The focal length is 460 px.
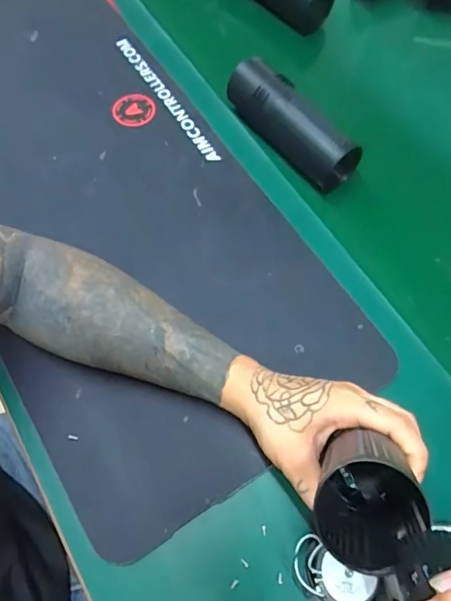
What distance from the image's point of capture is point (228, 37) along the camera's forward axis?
0.956m

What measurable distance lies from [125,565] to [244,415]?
14.5 cm

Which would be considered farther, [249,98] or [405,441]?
[249,98]

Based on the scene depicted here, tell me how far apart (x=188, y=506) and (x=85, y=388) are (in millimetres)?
131

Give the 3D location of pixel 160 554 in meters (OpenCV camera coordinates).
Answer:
(-0.050, 0.194, 0.341)

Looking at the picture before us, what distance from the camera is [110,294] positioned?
36.0 centimetres

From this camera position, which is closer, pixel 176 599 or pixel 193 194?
pixel 176 599

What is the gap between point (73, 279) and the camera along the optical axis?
1.172 feet

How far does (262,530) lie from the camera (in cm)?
34.8

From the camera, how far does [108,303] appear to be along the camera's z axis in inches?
14.06

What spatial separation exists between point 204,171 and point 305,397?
28.9 cm

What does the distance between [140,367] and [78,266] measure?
93 mm

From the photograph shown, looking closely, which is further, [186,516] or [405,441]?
[186,516]

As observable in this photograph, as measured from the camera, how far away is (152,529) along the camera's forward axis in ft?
1.150

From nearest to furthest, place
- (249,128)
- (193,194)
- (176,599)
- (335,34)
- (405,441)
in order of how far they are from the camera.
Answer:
(405,441) < (176,599) < (193,194) < (249,128) < (335,34)

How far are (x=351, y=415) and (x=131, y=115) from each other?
420mm

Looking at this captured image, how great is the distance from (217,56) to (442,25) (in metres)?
0.477

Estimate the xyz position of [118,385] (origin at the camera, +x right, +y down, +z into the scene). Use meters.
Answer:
(-0.093, 0.073, 0.393)

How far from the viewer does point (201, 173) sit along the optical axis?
1.658ft

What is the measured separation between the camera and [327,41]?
69.2 cm

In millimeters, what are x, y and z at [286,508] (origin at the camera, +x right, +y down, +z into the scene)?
(48, 163, 351)

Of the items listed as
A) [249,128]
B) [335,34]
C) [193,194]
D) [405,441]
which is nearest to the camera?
[405,441]

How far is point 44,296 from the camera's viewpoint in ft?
1.150
